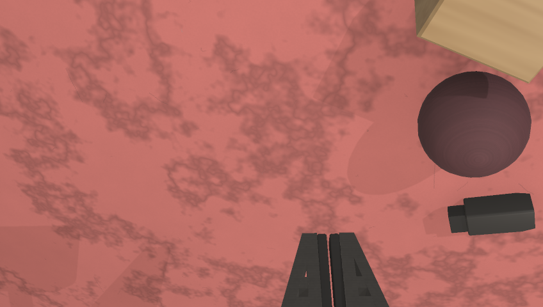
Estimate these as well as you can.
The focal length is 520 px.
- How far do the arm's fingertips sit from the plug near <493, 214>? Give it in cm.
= 15.8
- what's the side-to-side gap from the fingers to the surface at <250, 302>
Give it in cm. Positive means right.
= -3.0
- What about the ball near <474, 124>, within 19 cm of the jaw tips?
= Yes
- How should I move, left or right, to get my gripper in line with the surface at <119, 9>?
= left
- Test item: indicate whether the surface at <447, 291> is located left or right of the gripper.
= right
